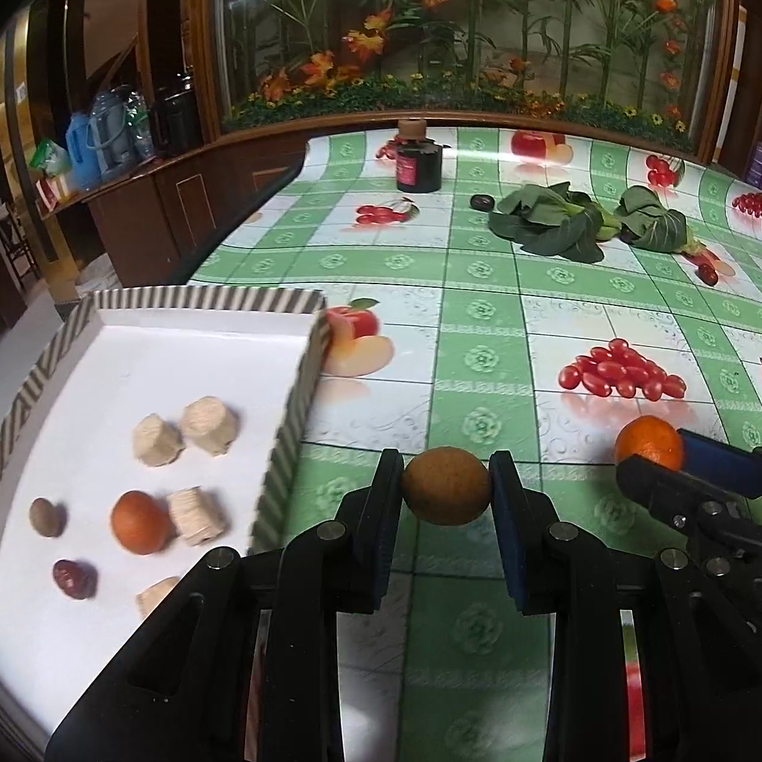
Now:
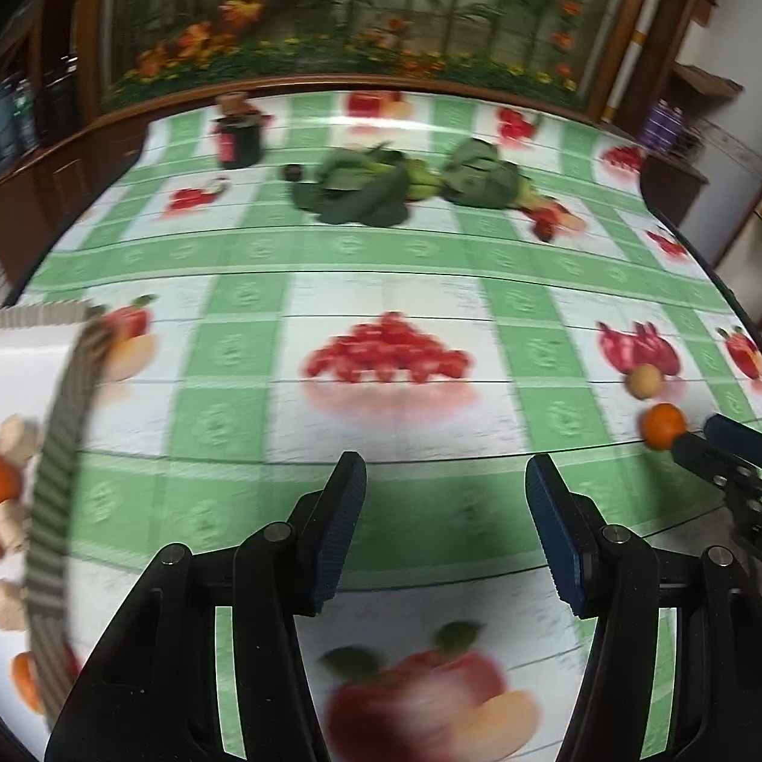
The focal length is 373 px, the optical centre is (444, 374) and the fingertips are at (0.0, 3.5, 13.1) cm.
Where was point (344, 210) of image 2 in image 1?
[548, 243]
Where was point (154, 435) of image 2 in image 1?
[409, 433]
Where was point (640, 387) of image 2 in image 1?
out of view
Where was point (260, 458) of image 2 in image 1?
[537, 458]
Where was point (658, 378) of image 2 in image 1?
out of view
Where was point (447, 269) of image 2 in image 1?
[647, 305]
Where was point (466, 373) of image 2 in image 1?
[683, 394]
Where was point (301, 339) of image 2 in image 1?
[548, 356]
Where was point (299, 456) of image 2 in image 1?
[571, 457]
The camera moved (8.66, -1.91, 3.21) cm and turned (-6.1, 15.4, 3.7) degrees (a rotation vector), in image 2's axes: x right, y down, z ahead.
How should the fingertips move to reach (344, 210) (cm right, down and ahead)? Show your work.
Same point in image 1: (548, 243)
Lens distortion: too large to triangulate
Depth by eye ≈ 28.8 cm
Right of the camera ≈ -8.6 cm
Down from the camera ≈ -14.0 cm
Offset = (right, down, depth) − fingertips = (-8.6, -14.0, 28.8) − (0.0, 3.5, 13.1) = (-8.6, -17.5, 15.7) cm
If I closed now, would that point be between the fingertips? no
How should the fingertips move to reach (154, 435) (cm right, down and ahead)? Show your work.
Same point in image 1: (409, 433)
Lens distortion: too large to triangulate
Depth by eye ≈ 15.3 cm
Right of the camera ≈ -15.6 cm
Down from the camera ≈ 3.3 cm
Offset = (right, down, depth) − fingertips = (-15.6, 3.3, 15.3) − (0.0, 3.5, 13.1) = (-15.6, -0.2, 2.2) cm
If I closed now, would that point be between the fingertips? no
